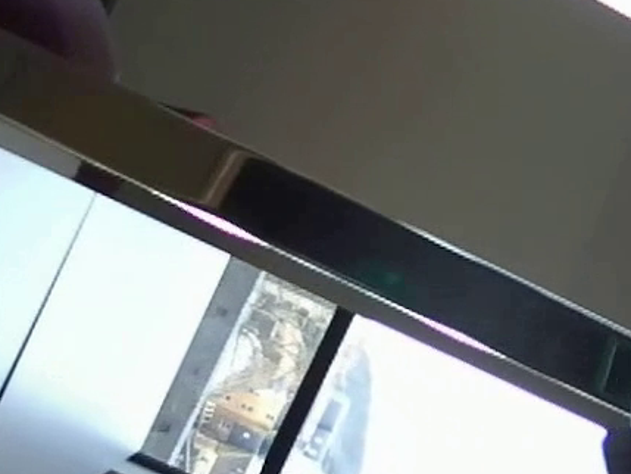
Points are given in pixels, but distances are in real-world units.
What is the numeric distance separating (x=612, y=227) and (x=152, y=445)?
1926 millimetres

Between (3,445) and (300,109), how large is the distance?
6.839ft

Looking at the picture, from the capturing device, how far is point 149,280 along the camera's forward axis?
2.45 metres

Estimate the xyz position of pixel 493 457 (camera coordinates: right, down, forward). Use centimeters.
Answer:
(68.6, 85.1, 380.2)

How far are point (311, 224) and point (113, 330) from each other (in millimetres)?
2061

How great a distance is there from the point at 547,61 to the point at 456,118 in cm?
40.0

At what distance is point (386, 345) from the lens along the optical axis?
12.768ft

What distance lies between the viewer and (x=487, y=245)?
3.65 m

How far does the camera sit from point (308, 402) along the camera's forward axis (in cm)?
391.3

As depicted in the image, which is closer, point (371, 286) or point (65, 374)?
point (371, 286)

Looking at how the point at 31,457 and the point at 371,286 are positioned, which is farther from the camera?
the point at 31,457

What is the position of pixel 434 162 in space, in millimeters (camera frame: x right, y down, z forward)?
(440, -270, 3693)

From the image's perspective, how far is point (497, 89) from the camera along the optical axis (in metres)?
3.70

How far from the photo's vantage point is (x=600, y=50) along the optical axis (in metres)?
3.68

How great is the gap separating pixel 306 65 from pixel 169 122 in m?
3.51

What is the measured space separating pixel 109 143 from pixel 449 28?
11.657 ft

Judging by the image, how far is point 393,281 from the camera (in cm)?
29.3

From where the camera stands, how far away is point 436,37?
3.74 metres

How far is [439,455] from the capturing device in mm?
3828

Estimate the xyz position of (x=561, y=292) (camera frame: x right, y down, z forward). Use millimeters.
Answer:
(900, 197, 3609)
